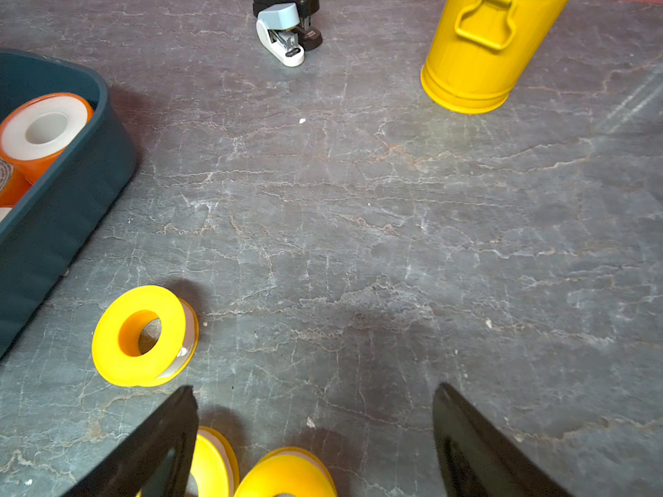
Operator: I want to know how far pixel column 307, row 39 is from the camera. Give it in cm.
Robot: 32.1 cm
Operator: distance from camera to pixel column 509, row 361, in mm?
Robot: 201 mm
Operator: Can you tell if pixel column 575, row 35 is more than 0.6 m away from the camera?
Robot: no
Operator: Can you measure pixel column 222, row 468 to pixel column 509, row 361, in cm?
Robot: 18.9 cm
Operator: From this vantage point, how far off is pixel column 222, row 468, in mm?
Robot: 146 mm
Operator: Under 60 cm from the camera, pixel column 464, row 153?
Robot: yes
